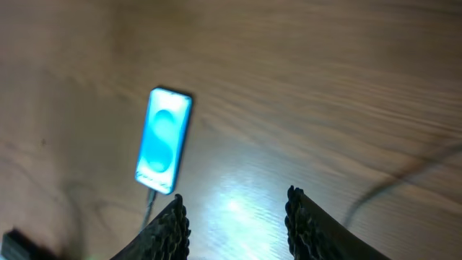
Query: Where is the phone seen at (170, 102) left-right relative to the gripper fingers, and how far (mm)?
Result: Left by 90 millimetres
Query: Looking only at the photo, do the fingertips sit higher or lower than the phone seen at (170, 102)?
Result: Lower
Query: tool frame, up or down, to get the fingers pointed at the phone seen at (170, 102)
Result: Down
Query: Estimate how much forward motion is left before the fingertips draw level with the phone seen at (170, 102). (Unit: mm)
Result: 267 millimetres
